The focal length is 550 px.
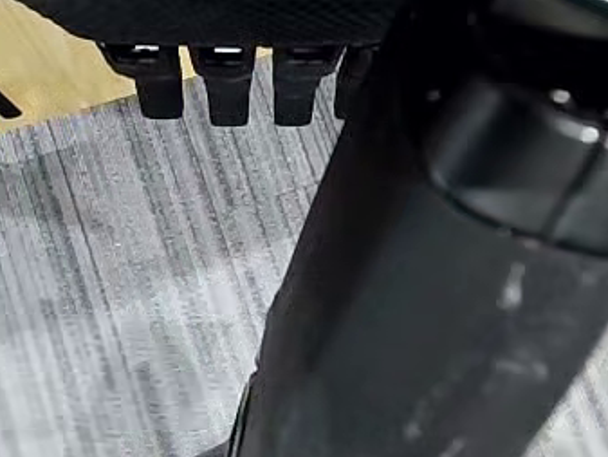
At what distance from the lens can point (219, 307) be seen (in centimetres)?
59.0

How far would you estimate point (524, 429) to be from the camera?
72 millimetres

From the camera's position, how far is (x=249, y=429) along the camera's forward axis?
9.0 centimetres

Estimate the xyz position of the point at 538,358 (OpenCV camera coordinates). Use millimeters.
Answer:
(26, 14, 64)

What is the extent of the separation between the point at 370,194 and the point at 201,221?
0.545 meters

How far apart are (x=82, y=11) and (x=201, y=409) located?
21.93 inches

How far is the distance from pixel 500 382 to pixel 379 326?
15 mm

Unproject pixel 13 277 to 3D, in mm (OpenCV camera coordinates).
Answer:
(-305, 52, 559)

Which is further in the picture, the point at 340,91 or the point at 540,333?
the point at 340,91

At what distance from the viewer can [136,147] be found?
1.932ft

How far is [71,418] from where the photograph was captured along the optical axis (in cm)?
55.8

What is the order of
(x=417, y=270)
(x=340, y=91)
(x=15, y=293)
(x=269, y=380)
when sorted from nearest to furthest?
(x=417, y=270), (x=269, y=380), (x=340, y=91), (x=15, y=293)

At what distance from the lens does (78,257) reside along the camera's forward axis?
1.873 feet

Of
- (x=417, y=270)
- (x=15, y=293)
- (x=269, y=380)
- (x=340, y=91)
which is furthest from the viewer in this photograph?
(x=15, y=293)

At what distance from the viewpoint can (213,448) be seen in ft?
1.901

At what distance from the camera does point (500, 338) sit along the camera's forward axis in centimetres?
6.3

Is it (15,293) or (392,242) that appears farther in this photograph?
(15,293)

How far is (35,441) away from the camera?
1.808ft

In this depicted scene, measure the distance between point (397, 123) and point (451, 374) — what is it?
3.0cm

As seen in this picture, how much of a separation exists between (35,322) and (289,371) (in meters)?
0.562

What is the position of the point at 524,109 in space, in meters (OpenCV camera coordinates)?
(0.020, -0.011, 0.051)

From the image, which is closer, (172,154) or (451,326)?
(451,326)

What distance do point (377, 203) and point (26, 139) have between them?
23.77 inches
